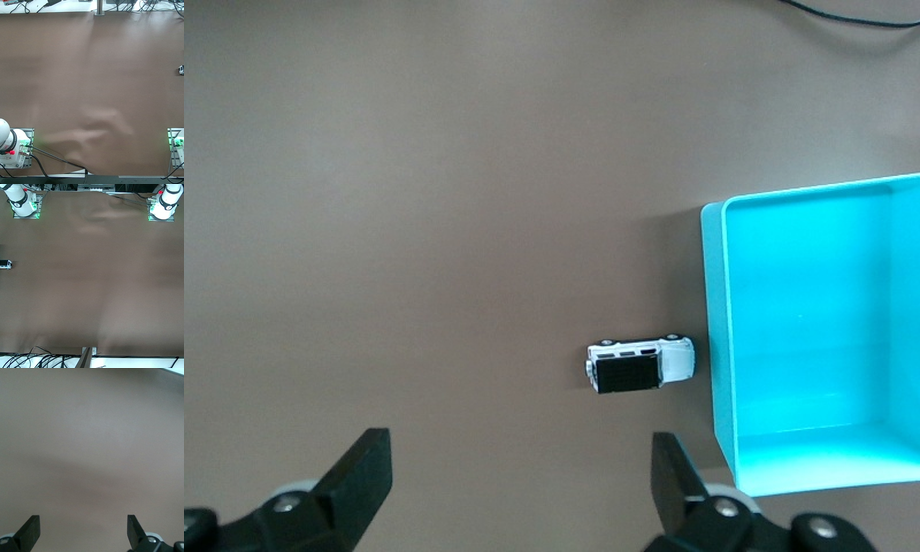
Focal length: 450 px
(1) Tell me the gap between the fingertips and the white jeep toy seen at 641,364. Tell me briefly.
Solution: Looks like 36.1 cm.
(2) The cyan bin seen at 718,332, left or right of the fingertips, and how much? Tell me briefly.
Solution: That's 19.7 cm to the right.
(3) What is the remaining forward travel for the fingers to reach the cyan bin seen at 718,332? Tell me briefly.
Solution: 33.1 cm ahead.
